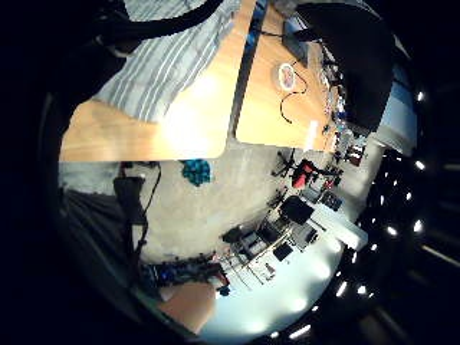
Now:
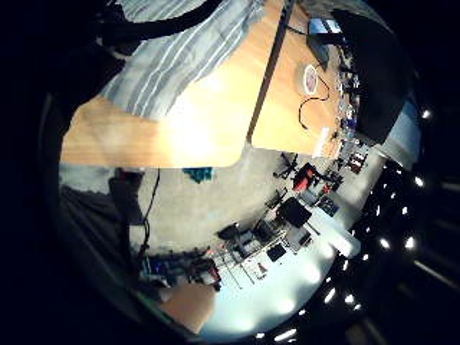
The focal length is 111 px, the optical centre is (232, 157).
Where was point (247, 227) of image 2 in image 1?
[252, 229]
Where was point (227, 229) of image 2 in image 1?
[231, 231]
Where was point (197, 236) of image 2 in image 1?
[202, 241]
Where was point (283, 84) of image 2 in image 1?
[261, 83]
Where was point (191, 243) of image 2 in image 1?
[197, 248]
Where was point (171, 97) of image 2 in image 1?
[166, 103]
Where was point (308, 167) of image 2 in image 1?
[305, 163]
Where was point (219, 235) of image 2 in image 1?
[223, 238]
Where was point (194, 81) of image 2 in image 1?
[181, 90]
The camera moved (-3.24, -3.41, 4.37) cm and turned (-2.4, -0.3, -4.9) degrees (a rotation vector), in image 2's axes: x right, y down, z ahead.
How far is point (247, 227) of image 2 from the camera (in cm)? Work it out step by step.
Same point in image 1: (252, 229)
Lens distortion: too large to triangulate
Depth ≈ 240.8 cm
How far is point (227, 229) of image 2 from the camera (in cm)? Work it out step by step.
Same point in image 1: (231, 231)
Lens distortion: too large to triangulate
Depth ≈ 197.5 cm
